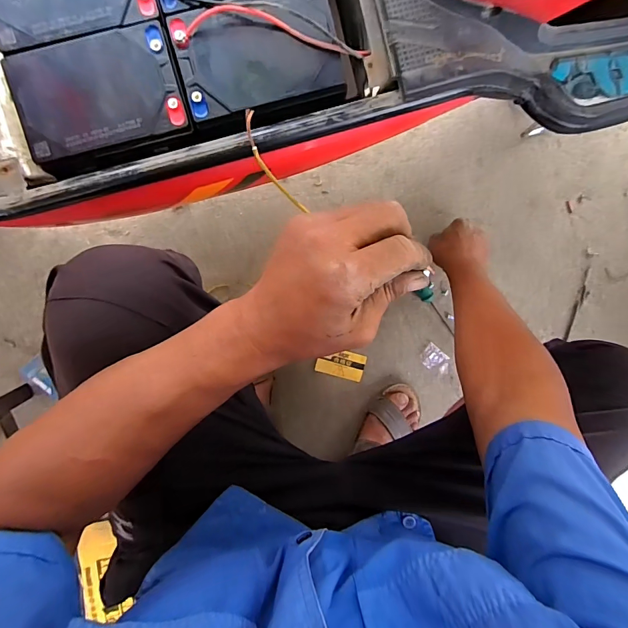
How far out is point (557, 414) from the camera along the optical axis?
34.8cm

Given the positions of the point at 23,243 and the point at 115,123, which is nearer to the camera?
the point at 115,123

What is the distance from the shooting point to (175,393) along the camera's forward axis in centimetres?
24.9

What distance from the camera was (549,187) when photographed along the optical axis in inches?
28.70

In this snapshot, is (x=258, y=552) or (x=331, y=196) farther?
(x=331, y=196)

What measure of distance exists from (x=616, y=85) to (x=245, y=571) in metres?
0.61

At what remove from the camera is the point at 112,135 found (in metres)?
0.35

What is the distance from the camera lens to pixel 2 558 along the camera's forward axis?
22.9cm

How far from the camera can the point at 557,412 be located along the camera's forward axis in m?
0.35

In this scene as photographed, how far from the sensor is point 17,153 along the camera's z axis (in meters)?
0.35

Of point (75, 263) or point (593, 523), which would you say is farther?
point (75, 263)

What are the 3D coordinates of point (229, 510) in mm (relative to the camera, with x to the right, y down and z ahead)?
(-83, 192, 378)

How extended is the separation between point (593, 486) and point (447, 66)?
367 mm

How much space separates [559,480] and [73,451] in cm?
33.8

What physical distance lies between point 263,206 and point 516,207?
1.562 feet

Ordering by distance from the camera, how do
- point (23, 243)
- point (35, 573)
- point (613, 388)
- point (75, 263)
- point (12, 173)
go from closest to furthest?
point (35, 573)
point (75, 263)
point (12, 173)
point (613, 388)
point (23, 243)

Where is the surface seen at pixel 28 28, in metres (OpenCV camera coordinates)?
(-0.250, -0.250, 0.337)

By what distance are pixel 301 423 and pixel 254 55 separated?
0.56 metres

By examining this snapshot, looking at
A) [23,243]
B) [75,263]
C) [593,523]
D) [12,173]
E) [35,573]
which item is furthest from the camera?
[23,243]

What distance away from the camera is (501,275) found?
736 mm

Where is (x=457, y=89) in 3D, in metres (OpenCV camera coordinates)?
(0.137, -0.215, 0.369)

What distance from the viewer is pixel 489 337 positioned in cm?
43.7

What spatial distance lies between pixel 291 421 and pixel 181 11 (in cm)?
58.9
